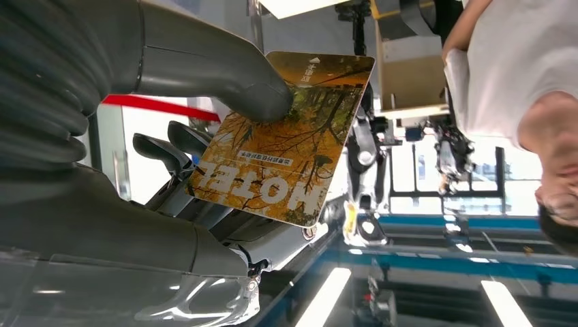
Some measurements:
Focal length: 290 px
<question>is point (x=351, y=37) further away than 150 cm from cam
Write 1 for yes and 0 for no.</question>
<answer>1</answer>
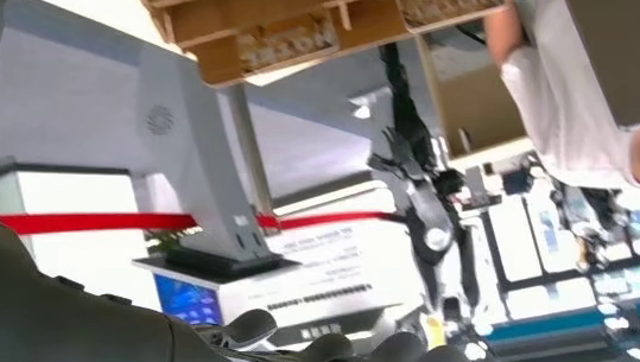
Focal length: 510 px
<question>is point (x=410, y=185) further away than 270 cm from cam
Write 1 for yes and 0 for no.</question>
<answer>0</answer>
